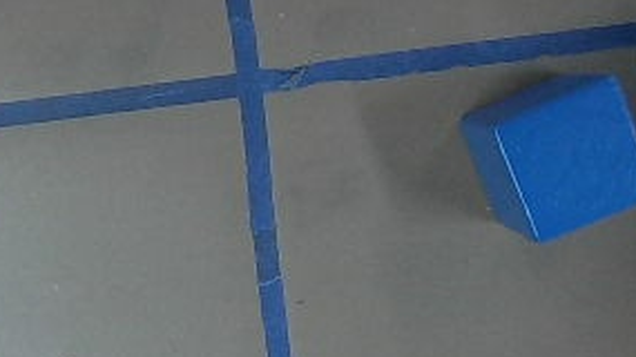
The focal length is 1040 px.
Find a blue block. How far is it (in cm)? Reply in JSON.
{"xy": [556, 152], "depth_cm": 38.4}
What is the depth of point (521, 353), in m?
0.447
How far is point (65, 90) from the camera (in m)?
0.430
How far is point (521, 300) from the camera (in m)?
0.443
